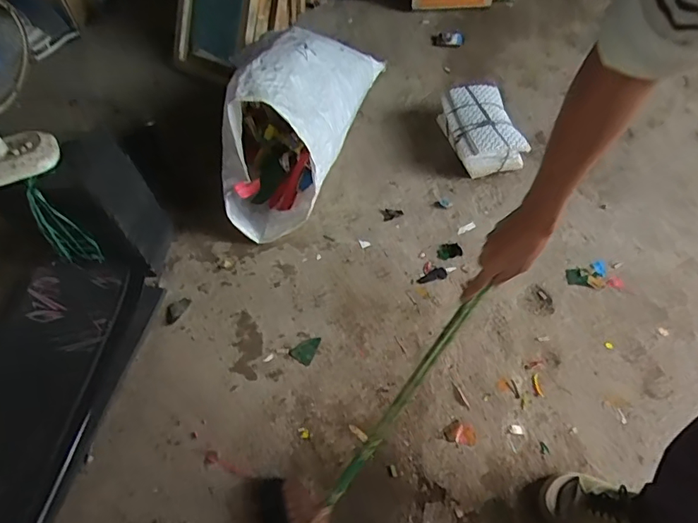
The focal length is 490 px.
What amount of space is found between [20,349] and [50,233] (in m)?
0.266

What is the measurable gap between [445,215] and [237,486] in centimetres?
82.8

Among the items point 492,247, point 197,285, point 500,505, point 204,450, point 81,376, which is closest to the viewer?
point 492,247

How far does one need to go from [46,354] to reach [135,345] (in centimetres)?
18.0

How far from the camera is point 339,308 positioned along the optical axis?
1175mm

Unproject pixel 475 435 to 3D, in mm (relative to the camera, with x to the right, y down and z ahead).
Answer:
(248, 342, 973)

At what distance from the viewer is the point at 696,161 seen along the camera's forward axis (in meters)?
1.366

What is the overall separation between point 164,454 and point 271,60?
0.920 m

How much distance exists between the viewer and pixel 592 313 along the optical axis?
44.77 inches

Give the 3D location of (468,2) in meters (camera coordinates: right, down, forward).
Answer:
(0.504, -1.097, 2.091)

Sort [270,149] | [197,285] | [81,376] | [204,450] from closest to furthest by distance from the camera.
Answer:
1. [204,450]
2. [81,376]
3. [197,285]
4. [270,149]

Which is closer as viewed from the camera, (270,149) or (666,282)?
(666,282)

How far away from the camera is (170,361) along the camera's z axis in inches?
43.53

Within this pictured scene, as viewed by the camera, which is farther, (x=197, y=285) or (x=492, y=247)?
(x=197, y=285)

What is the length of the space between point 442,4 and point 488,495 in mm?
1946

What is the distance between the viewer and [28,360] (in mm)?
1084

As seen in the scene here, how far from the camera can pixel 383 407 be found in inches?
40.62

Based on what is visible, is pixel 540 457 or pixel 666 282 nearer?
pixel 540 457

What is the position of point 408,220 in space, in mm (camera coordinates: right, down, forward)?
(160, -112, 1337)

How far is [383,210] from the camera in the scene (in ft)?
4.441

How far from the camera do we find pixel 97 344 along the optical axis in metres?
1.095

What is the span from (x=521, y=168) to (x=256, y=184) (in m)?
0.745

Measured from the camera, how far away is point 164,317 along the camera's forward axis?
3.872 feet
